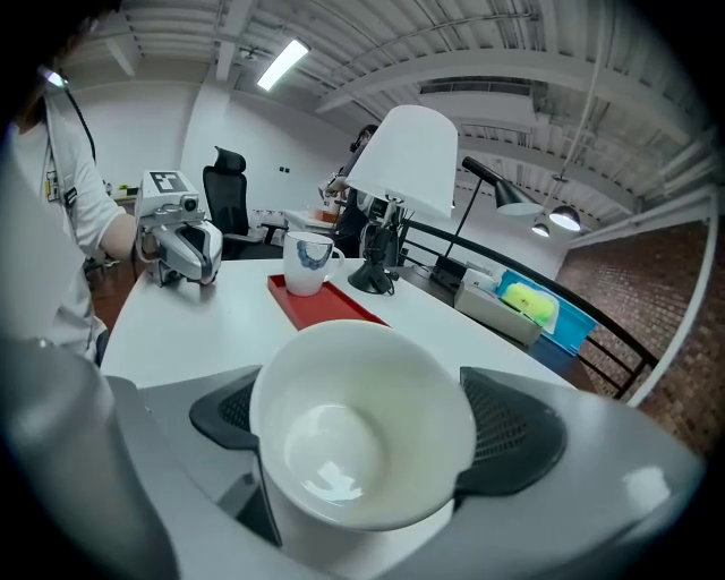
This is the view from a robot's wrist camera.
Prompt: The surface at 306,197 to the surface at 272,199, how far in cm? Round it. Say it as you would aloud.
Response: seventy-eight centimetres

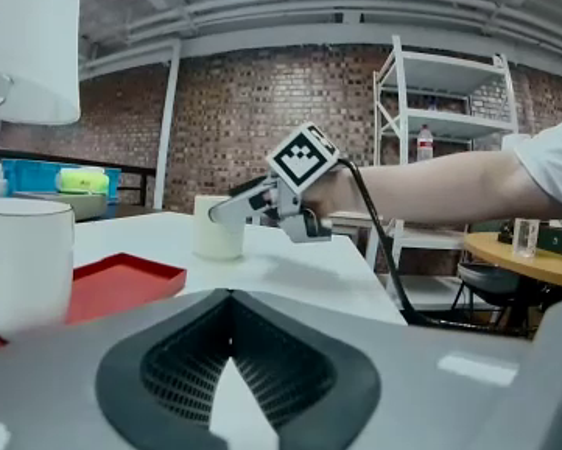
Prompt: The surface at 410,106 to the surface at 428,50, how far in cm? Round it. Say it as you would aloud.
Response: seventy-six centimetres

